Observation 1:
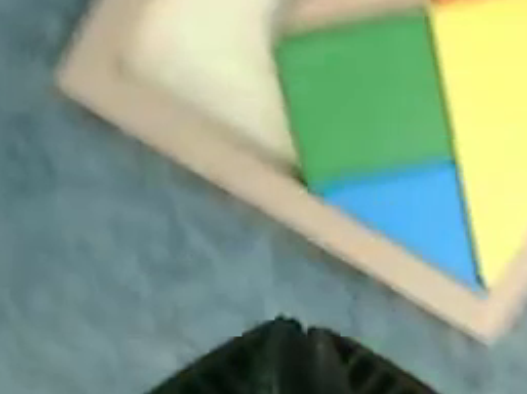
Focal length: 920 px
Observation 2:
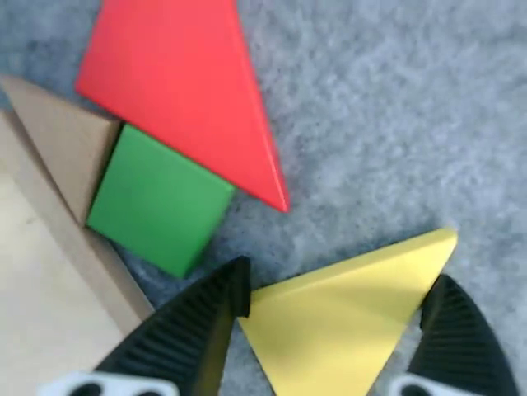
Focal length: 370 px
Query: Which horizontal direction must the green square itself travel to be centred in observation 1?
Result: left
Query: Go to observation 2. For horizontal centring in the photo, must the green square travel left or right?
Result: right
